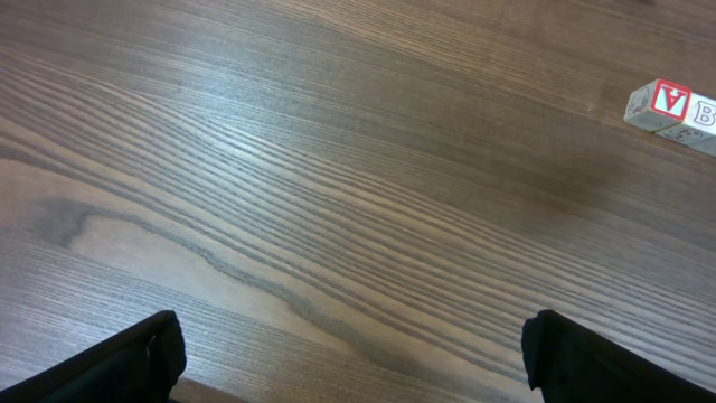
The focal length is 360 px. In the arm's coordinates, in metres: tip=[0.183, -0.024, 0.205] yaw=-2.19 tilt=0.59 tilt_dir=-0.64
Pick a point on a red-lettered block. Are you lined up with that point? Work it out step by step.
Red-lettered block: pixel (657, 106)
Spot straight below the gripper: (355, 275)
Gap right in the image: about 0.249 m
Gap up in the image: about 0.140 m
Image right, in the arm's axes = (cos(yaw), sin(yaw)) = (cos(-2.19), sin(-2.19)) = (-0.580, -0.814)
Image up, in the arm's axes = (-sin(yaw), cos(yaw)) = (0.814, -0.580)
Move = gap right * image right + gap up * image up = 0.249 * (-0.580, -0.814) + 0.140 * (0.814, -0.580) = (-0.030, -0.284) m
New position = tip + move = (0.183, -0.024) + (-0.030, -0.284) = (0.153, -0.308) m
Length of the move = sqrt((-0.030)^2 + (-0.284)^2) = 0.286 m
Lined up (within 0.02 m)? 0.286 >= 0.02, so no
